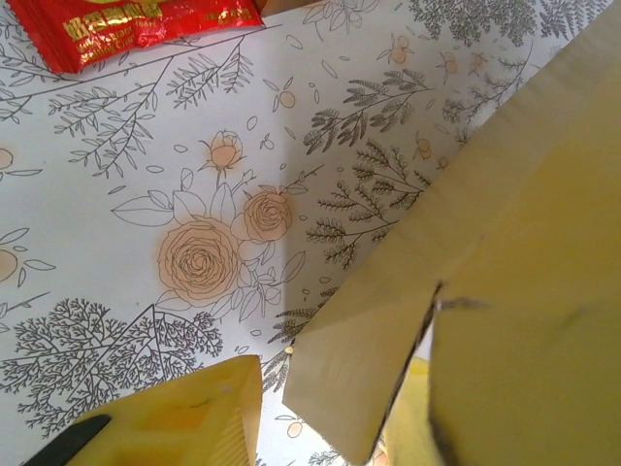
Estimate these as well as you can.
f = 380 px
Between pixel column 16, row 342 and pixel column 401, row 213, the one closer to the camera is pixel column 16, row 342.
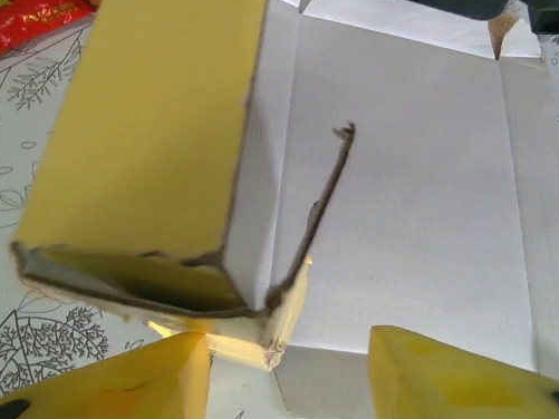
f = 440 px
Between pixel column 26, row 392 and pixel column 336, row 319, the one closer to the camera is pixel column 26, row 392.
